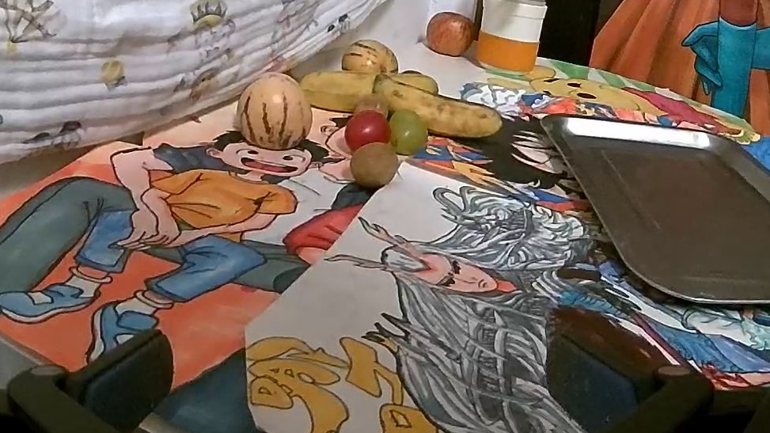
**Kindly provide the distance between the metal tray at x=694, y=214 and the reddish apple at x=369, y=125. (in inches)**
roughly 9.3in

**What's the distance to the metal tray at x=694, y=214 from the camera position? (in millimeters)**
363mm.

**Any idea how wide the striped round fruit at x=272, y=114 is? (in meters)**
Just about 0.048m.

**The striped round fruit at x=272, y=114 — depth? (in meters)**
About 0.365m.

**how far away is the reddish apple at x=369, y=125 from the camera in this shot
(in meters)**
It's roughly 0.384m from the lens.

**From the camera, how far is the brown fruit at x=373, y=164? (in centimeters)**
Depth: 33.6cm.

